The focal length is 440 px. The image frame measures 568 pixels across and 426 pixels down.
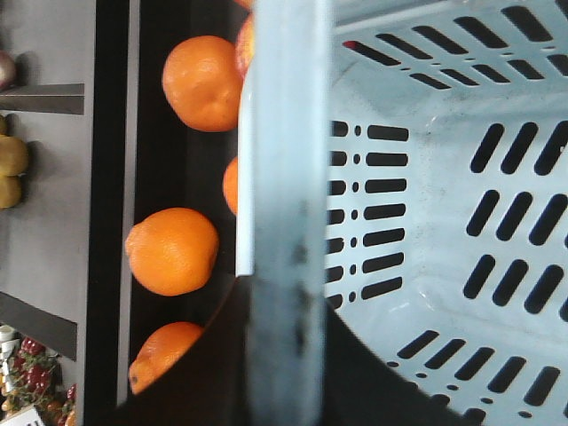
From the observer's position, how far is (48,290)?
2.649ft

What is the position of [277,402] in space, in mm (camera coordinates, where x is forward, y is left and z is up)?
(68, -1, -32)

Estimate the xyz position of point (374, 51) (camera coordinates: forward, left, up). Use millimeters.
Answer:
(220, -51, 71)

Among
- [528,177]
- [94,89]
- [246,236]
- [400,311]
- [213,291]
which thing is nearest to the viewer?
[246,236]

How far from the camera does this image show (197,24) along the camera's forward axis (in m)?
0.517

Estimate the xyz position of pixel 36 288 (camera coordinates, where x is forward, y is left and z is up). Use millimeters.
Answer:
(843, 449, -180)

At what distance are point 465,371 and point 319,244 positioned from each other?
22.2 centimetres

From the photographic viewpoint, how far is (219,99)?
1.319 feet

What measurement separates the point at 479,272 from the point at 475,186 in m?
0.054

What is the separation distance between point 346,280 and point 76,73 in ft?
2.112

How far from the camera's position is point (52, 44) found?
79.4cm

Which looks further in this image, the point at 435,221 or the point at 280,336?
the point at 435,221

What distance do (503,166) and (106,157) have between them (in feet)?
1.523

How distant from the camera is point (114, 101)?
1.873 feet

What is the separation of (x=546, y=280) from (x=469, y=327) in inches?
2.16

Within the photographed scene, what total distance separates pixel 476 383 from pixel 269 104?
22.9 cm

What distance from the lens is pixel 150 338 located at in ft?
1.525

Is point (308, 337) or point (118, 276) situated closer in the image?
point (308, 337)

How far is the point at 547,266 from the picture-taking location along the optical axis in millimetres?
255

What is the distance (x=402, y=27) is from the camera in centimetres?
19.3

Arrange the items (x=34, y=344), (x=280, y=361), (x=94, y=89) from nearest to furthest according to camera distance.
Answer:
(x=280, y=361) → (x=94, y=89) → (x=34, y=344)

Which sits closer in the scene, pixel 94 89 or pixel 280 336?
pixel 280 336

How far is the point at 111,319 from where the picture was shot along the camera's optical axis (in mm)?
587
